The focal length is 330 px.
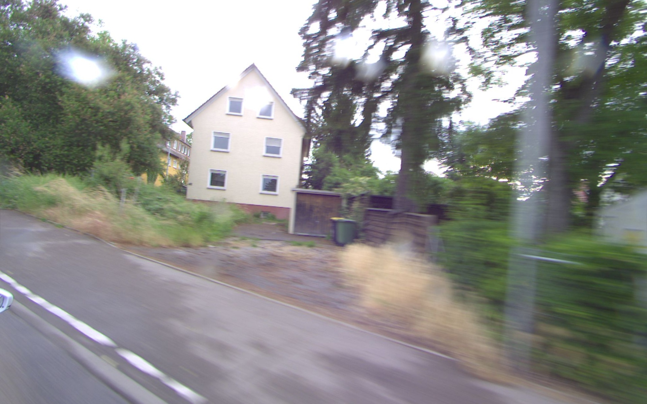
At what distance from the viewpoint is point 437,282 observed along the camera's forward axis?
521cm

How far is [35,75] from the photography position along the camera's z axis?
1505 cm

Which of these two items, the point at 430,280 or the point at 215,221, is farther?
the point at 215,221

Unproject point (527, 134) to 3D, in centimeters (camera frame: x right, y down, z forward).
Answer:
(230, -84, 378)

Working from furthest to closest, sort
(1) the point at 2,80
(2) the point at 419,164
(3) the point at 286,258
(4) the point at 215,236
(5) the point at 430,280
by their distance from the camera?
1. (1) the point at 2,80
2. (4) the point at 215,236
3. (3) the point at 286,258
4. (2) the point at 419,164
5. (5) the point at 430,280

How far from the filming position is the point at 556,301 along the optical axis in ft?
10.9

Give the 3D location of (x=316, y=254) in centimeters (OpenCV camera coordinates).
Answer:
(-28, 131, 1047)

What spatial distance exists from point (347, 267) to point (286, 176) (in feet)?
61.3

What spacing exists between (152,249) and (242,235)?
20.1ft

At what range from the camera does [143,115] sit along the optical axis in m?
16.6

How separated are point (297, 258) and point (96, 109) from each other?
41.0ft

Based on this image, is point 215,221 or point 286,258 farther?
point 215,221

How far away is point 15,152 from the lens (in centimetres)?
1480

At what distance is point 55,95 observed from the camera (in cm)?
1603

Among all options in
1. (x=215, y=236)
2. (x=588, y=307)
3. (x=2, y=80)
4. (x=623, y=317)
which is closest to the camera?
(x=623, y=317)

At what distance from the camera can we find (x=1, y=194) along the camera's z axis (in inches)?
453

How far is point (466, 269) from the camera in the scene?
14.9 ft

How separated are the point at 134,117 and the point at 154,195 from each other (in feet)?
20.7

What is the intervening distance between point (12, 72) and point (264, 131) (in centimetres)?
1371

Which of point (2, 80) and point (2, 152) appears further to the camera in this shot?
point (2, 80)

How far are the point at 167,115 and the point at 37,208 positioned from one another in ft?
42.9

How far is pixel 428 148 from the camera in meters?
7.31

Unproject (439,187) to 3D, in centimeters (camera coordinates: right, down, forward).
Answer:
(546, -110, 1585)
